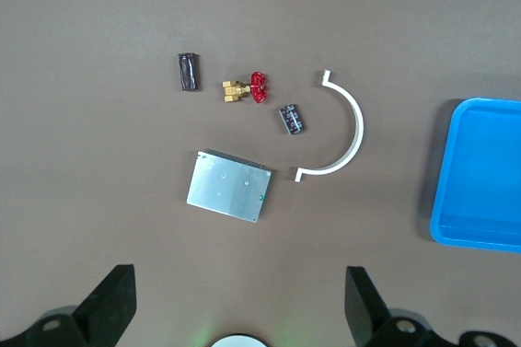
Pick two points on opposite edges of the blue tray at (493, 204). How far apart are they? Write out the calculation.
True size ≈ 26.3 cm
Opposite edges: (491, 249), (505, 100)
Size in pixels = √((505 − 491)² + (249 − 100)²) = 150 px
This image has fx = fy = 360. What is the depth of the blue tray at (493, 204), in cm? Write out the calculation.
Depth = focal length × true size ÷ size in pixels = 360 × 26.3 ÷ 150 = 63.1 cm
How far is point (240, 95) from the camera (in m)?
0.605
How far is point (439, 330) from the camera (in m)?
0.705
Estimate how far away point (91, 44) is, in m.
0.620
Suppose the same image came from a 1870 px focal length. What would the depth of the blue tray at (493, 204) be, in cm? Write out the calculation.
Depth = focal length × true size ÷ size in pixels = 1870 × 26.3 ÷ 150 = 327.9 cm
